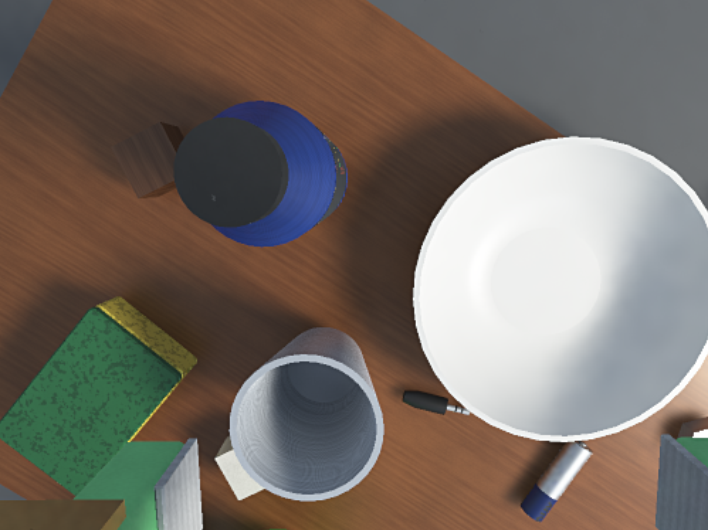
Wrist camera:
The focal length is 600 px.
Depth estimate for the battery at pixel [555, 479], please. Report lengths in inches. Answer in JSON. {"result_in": 13.0}
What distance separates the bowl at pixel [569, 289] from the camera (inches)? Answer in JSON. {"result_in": 12.8}
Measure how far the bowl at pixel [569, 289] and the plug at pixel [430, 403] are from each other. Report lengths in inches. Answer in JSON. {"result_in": 3.9}
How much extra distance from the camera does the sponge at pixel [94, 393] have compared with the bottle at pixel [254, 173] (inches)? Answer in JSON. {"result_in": 5.7}
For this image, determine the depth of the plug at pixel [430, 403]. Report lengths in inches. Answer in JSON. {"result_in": 13.0}
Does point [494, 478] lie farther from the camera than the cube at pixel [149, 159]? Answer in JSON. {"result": true}
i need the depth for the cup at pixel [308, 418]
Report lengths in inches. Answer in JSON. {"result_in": 12.5}
